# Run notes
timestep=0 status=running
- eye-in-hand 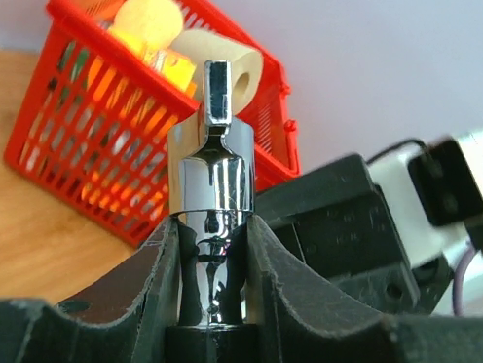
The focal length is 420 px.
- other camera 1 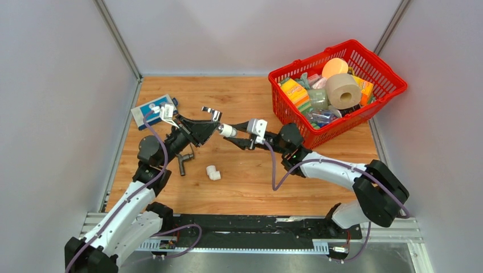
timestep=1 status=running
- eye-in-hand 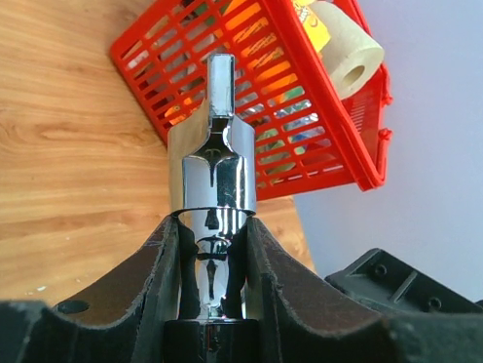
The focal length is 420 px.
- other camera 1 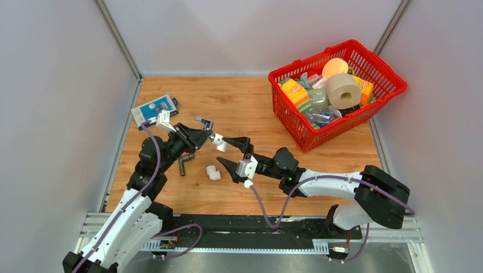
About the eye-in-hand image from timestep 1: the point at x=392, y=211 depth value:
0.828 m
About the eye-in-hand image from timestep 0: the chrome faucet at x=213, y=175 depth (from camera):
0.124 m
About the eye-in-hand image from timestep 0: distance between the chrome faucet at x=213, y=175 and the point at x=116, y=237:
0.476 m
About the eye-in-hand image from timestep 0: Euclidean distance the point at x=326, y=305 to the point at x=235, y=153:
0.060 m
